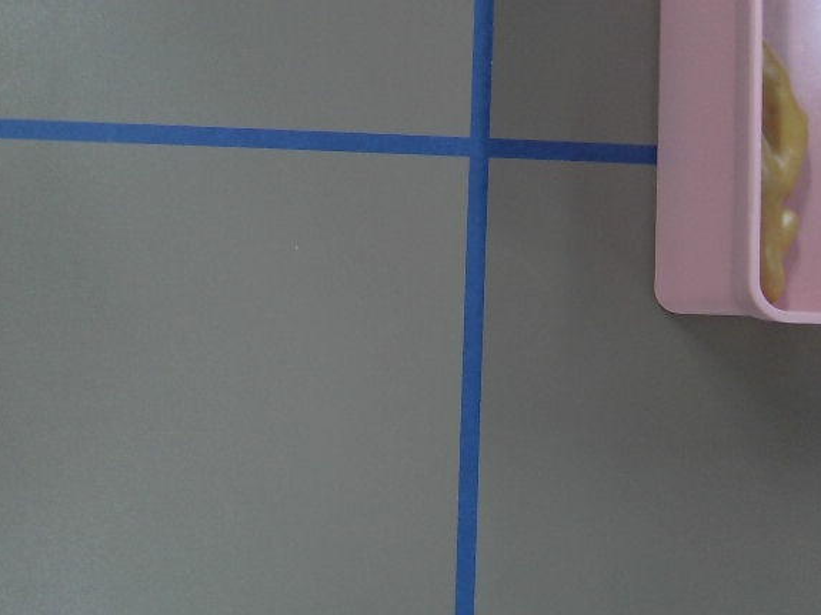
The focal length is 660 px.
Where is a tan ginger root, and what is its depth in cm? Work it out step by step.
Position in the image: (786, 134)
Edge pixels: (782, 293), (785, 69)
Size in the image = √((785 - 782)² + (293 - 69)²) = 224 px
Physical size ≈ 11.2 cm
Depth = focal length × physical size / size in the image = 660 × 11.2 / 224 = 33.0 cm
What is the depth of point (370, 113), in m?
0.34
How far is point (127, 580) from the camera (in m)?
0.33
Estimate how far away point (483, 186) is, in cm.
34.0
